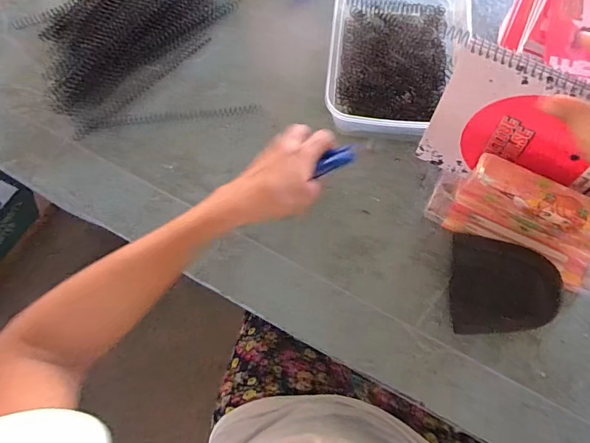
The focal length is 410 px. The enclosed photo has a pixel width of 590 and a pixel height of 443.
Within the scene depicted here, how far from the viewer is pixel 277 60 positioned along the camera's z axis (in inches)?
21.02

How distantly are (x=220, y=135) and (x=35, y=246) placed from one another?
1115 millimetres

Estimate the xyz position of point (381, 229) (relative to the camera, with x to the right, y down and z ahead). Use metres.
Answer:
(0.100, 0.009, 0.462)

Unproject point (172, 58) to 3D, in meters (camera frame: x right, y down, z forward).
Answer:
(-0.159, -0.213, 0.538)

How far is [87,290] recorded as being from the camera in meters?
0.330

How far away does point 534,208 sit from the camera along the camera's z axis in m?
0.345

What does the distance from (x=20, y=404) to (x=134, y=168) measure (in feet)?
0.894

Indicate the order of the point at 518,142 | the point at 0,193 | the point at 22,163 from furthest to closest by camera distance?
the point at 0,193
the point at 22,163
the point at 518,142

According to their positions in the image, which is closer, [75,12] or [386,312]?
[386,312]

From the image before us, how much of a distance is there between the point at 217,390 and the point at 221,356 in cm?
4.7

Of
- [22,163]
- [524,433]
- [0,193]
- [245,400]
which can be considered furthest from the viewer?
[0,193]

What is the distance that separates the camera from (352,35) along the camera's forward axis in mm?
518

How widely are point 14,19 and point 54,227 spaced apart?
90.0 centimetres

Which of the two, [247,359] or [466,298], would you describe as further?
[247,359]

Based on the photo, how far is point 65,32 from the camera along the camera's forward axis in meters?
0.551

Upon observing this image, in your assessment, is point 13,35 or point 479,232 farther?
point 13,35

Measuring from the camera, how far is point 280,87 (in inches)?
20.52

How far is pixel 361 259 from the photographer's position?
0.454 metres

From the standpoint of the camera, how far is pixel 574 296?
40.4cm

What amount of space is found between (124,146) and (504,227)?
17.72 inches

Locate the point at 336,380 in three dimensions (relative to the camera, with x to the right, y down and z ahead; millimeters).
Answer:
(58, 219, 572)

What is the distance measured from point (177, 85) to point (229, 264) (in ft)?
0.815

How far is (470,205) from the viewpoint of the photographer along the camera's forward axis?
0.430m
